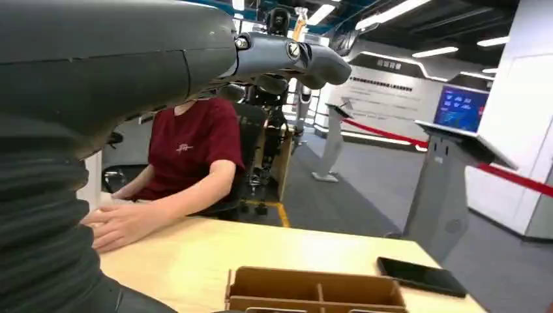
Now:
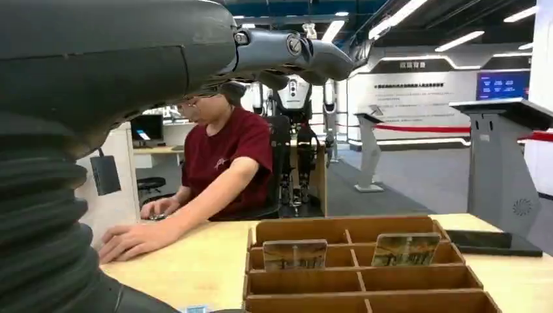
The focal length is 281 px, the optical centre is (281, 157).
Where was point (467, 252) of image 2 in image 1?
[406, 285]
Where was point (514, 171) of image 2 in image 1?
[455, 194]
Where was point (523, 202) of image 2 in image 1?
[455, 222]
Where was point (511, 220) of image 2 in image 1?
[442, 235]
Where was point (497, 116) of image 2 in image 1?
[454, 144]
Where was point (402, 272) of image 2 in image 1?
out of view
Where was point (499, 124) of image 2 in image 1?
[453, 150]
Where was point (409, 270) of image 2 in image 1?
out of view
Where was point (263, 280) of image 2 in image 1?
out of view
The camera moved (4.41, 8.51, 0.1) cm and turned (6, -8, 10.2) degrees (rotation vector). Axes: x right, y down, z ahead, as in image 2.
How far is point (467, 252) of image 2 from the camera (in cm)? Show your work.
In image 1: (406, 285)
Lens distortion: small
With the camera's turn undone = (406, 285) rotated by (-6, 8, -10.2) degrees = (492, 303)
Parallax in y = 303 - 252 = 51 px
Pixels from centre = 303 - 157 = 146 px
Depth = (focal length * move down - pixels from centre * move ahead) / parallax = (281 * 8.51 - 146 * 0.1) / 51 = (2391.31 - 14.6) / 51 = 2376.71 / 51 = 46.6 cm
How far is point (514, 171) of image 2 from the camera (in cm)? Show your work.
In image 1: (455, 194)
Lens distortion: small
With the camera's turn undone = (455, 194) rotated by (-6, 8, -10.2) degrees = (525, 191)
Parallax in y = 191 - 171 = 20 px
Pixels from centre = 191 - 157 = 34 px
Depth = (focal length * move down - pixels from centre * move ahead) / parallax = (281 * 8.51 - 34 * 0.1) / 20 = (2391.31 - 3.4) / 20 = 2387.91 / 20 = 119.4 cm
